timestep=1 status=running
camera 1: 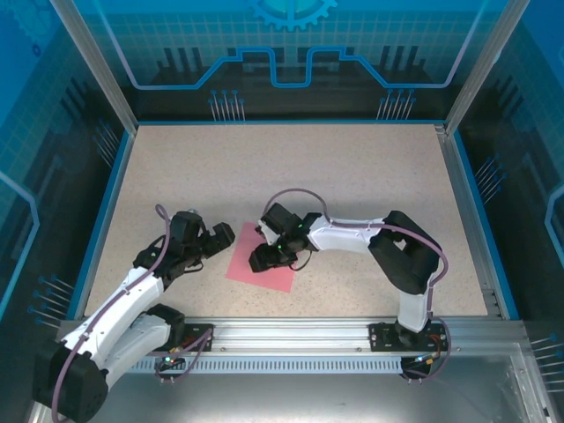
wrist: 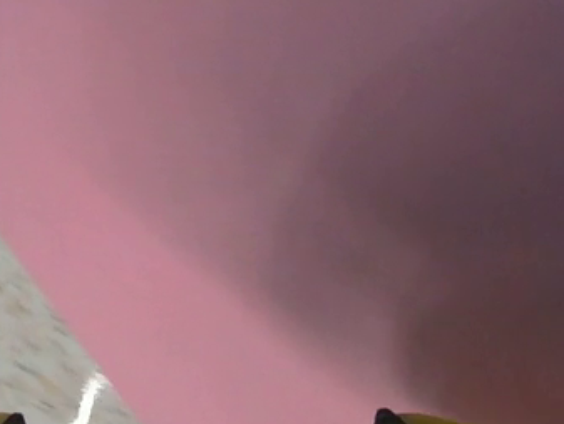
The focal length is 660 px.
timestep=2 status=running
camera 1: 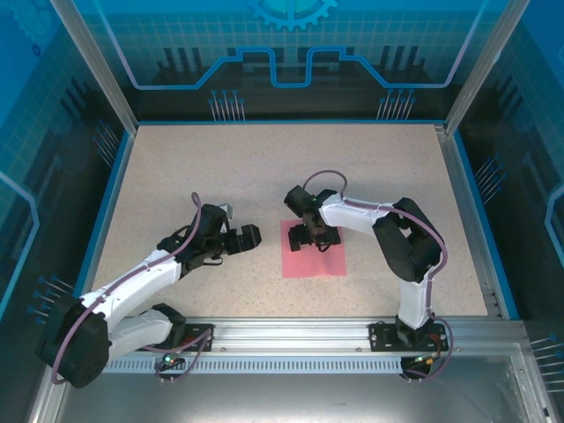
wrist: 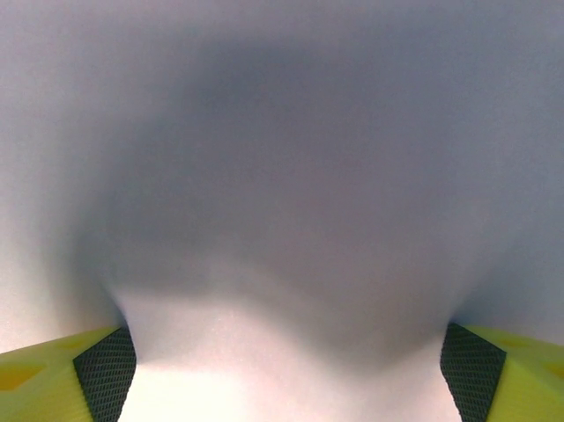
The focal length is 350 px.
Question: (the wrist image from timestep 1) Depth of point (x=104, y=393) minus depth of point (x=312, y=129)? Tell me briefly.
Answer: Point (x=104, y=393) is 3.9 cm farther back.

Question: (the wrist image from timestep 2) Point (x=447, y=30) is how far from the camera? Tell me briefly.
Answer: The camera is 6.4 cm from point (x=447, y=30).

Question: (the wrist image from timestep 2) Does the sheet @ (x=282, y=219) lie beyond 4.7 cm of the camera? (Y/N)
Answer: Y

